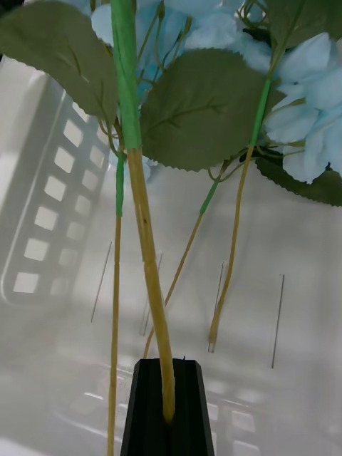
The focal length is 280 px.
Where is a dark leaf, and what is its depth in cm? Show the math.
Position in the image: (203, 108)
Endpoints: (184, 168), (215, 49)
Size in pixels = √((215 - 184)² + (168 - 49)²) = 123 px
Real size ≈ 8.9 cm
Depth = focal length × real size / size in pixels = 280 × 8.9 / 123 = 20.3 cm
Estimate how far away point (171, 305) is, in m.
0.247
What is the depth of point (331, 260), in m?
0.234
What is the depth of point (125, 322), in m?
0.250
